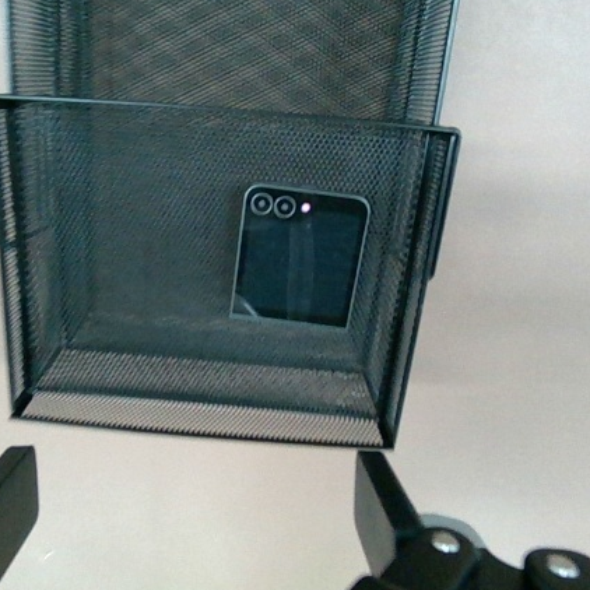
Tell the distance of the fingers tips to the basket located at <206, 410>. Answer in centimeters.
20.1 cm
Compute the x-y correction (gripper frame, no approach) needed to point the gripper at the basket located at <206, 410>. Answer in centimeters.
0.8 cm to the left / 5.9 cm down
